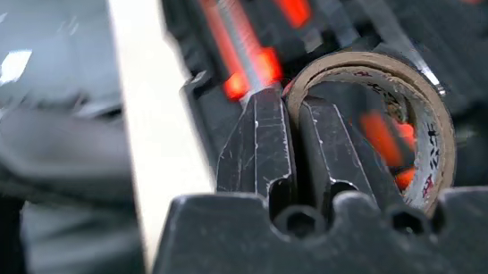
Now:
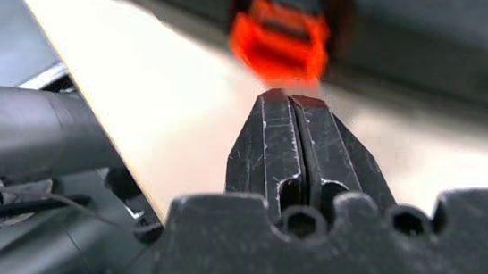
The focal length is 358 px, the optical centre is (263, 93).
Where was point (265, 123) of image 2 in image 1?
on the gripper
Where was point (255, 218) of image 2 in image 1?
on the gripper
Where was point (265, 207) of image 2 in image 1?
on the gripper
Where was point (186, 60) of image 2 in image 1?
hidden
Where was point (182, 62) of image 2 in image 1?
hidden
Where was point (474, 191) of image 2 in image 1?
on the gripper
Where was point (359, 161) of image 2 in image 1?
on the gripper
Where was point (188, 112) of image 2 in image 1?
hidden
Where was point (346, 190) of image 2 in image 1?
on the gripper
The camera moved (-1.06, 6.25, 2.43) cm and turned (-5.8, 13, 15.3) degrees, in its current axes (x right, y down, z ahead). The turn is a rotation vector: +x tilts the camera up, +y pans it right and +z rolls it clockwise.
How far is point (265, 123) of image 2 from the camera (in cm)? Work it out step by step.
In image 1: it moves with the camera, so can't triangulate
Estimated depth ≈ 7.6 cm
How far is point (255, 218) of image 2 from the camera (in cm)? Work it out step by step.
In image 1: it moves with the camera, so can't triangulate
Estimated depth ≈ 4.7 cm
